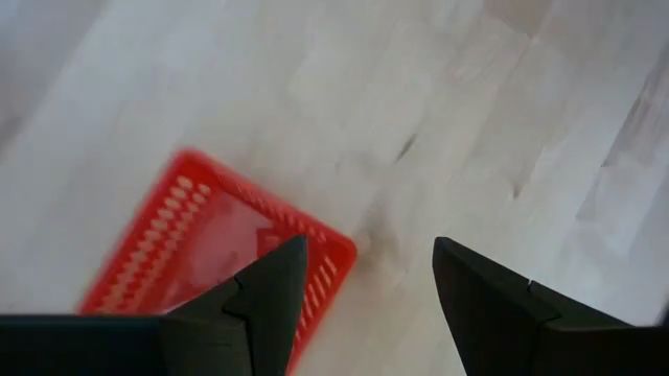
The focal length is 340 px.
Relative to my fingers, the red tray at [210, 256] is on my left.
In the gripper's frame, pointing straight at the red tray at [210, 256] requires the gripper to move down.
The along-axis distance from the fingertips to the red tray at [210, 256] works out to 11 centimeters.
